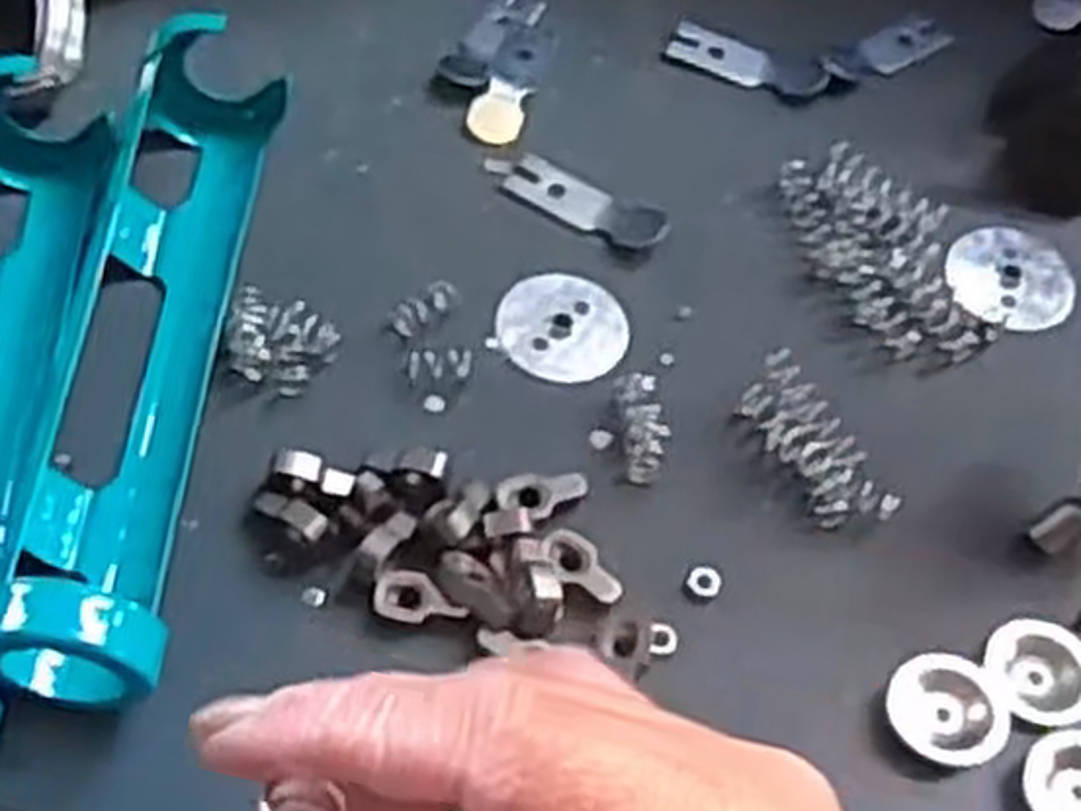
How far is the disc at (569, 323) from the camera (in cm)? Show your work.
Endpoints: (491, 335), (630, 335)
Real size ~ 5.0 cm
Apparent size = 630 - 491 = 139 px
Focal length ~ 1430 px
Distance = focal length * real size / apparent size = 1430 * 5.0 / 139 = 51.4 cm
